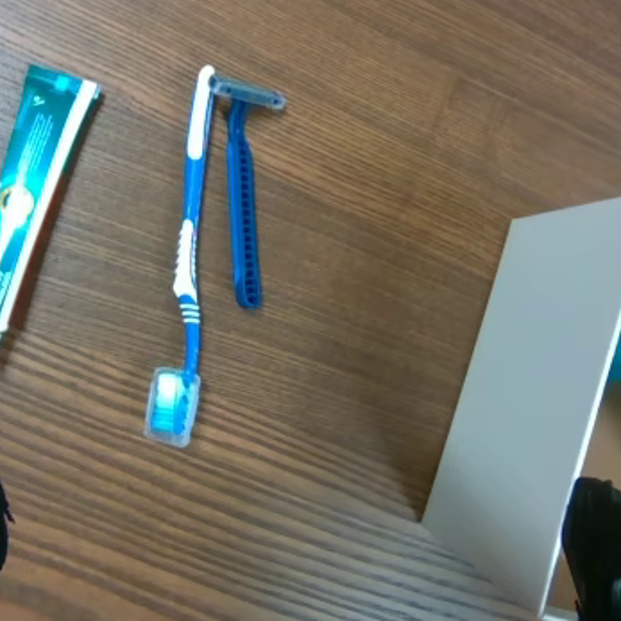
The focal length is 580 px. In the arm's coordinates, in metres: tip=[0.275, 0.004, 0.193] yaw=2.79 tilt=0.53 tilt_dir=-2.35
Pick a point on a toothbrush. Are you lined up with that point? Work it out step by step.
Toothbrush: pixel (174, 394)
Going straight down, the gripper lands at: (191, 377)
Error right in the picture ≈ -0.008 m
Error up in the picture ≈ -0.007 m
Picture right, in the arm's axes = (cos(yaw), sin(yaw)) = (cos(2.79), sin(2.79)) = (-0.939, 0.344)
Picture up, in the arm's axes = (-sin(yaw), cos(yaw)) = (-0.344, -0.939)
Move = error right · picture right + error up · picture up = -0.008 · (-0.939, 0.344) + (-0.007) · (-0.344, -0.939) = (0.010, 0.004) m
Target = tip + move = (0.275, 0.004) + (0.010, 0.004) = (0.285, 0.008) m
Distance to move = √(0.010² + 0.004²) = 0.011 m
Lined up (within 0.02 m)? 0.011 < 0.02, so yes
